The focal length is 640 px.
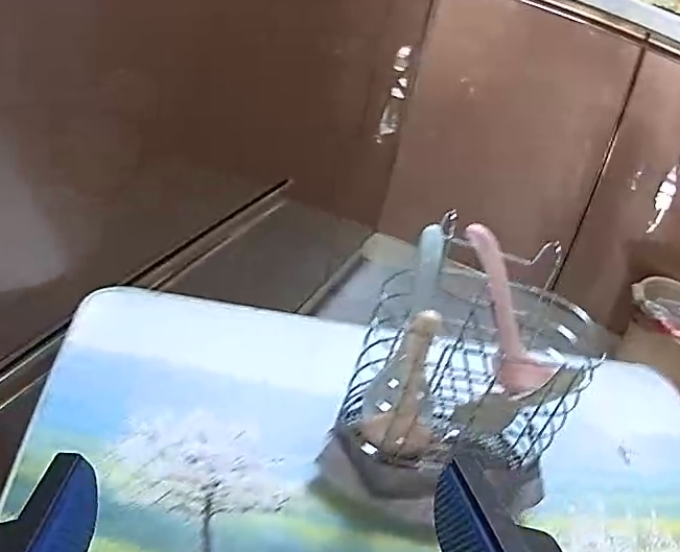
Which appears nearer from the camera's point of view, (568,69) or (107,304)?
(107,304)

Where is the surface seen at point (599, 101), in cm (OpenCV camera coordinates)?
(53.2, -35.2, 120.2)

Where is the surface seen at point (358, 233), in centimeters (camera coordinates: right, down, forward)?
(4.2, -9.3, 140.6)

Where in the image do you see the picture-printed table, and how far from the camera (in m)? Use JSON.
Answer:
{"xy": [146, 420], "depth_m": 0.414}

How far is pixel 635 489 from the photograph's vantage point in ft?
1.526

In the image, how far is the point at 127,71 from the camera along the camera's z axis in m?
0.469

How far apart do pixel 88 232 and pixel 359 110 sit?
65.3cm

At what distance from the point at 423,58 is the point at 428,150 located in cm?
20.6

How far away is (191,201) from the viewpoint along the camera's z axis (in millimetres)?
655

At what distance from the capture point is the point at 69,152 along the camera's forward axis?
44.4cm

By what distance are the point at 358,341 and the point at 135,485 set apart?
0.239m

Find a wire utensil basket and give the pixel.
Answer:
(472,383)

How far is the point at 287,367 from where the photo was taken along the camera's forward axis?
1.626 feet

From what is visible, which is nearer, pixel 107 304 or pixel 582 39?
pixel 107 304

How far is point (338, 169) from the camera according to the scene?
3.583 ft

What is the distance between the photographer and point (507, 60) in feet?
4.087

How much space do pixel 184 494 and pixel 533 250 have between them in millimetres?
1169

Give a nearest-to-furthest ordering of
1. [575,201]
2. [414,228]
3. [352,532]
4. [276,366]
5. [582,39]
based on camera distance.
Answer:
[352,532] → [276,366] → [582,39] → [575,201] → [414,228]

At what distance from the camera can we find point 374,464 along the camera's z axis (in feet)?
1.251
